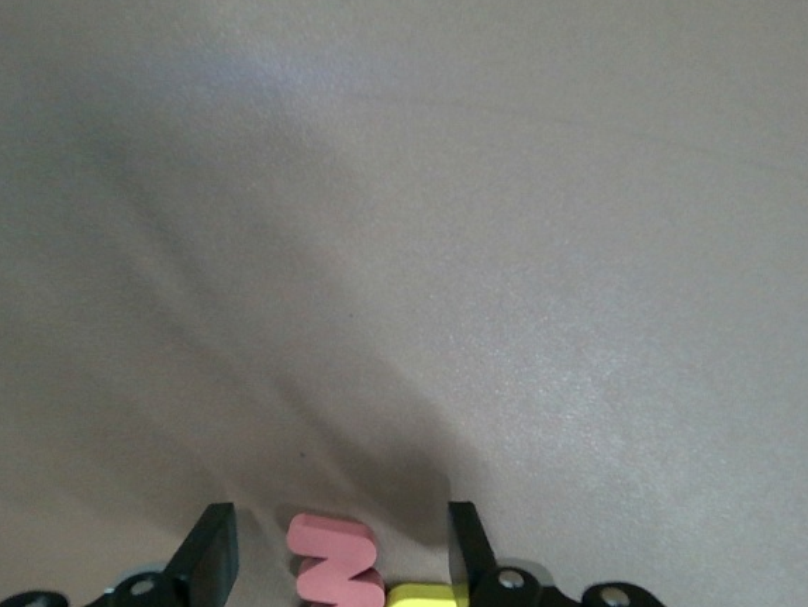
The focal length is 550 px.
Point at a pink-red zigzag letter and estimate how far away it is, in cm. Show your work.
Position in the image: (338, 579)
Endpoints: (297, 582), (372, 566)
Size in pixels = sqrt((372 - 297)^2 + (582 - 566)^2) = 77 px
Real size: about 2.2 cm
Depth = focal length * real size / size in pixels = 550 * 2.2 / 77 = 15.7 cm
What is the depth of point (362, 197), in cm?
15.2
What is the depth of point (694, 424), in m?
0.16
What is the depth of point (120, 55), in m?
0.15
